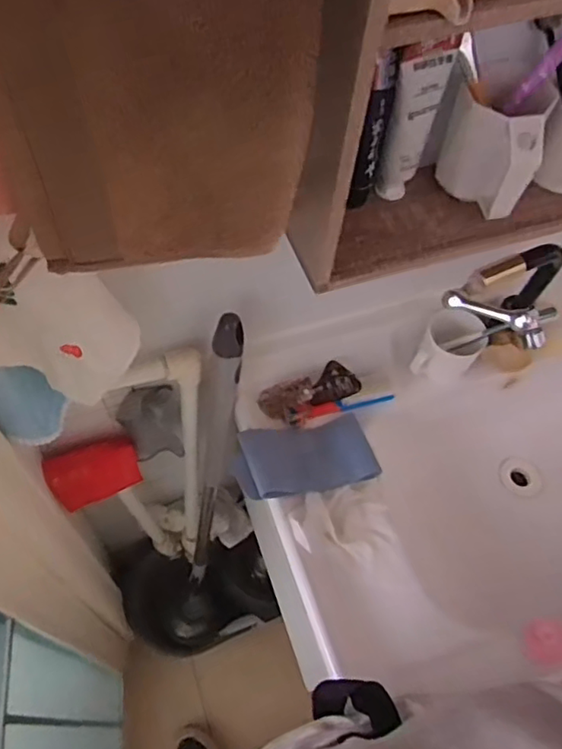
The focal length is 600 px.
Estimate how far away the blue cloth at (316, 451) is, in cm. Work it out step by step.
Endpoints: (233, 468), (372, 448)
Real span ≈ 17.8 cm
Span in the image = √((372 - 233)² + (468 - 448)²) = 140 px
Distance from the camera = focal length × real span / span in the image = 600 × 17.8 / 140 = 76.3 cm
